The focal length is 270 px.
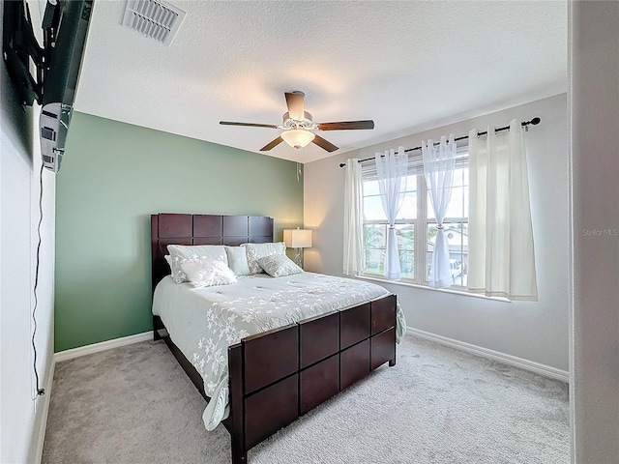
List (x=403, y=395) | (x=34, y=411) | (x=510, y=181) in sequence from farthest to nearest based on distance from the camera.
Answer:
(x=510, y=181), (x=403, y=395), (x=34, y=411)

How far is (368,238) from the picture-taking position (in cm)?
394

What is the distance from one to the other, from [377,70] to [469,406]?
103 inches

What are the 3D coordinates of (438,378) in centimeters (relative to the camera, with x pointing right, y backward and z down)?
(113, -239, 129)

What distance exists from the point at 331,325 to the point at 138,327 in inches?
98.8

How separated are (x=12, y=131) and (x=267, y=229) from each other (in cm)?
341

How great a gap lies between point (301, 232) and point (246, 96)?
93.1 inches

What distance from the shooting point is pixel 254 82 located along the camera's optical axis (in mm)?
2232

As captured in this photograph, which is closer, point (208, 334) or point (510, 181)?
point (208, 334)

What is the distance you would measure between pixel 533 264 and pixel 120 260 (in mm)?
4221

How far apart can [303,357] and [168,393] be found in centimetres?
120

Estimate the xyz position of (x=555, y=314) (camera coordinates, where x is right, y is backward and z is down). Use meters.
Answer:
(2.20, -2.43, 0.74)

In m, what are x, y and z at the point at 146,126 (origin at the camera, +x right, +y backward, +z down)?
(-1.91, -3.18, -1.24)

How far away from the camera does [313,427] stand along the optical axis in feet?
5.89

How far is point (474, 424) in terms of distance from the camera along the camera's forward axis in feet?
6.00

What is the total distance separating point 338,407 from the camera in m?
2.01

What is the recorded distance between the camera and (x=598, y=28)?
0.45m

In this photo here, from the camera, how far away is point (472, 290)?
2818mm

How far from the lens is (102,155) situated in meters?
2.94

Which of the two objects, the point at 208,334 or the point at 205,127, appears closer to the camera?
the point at 208,334

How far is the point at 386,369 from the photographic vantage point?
2559 millimetres

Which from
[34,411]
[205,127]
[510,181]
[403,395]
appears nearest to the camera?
[34,411]

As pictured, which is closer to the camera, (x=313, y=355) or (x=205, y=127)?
(x=313, y=355)
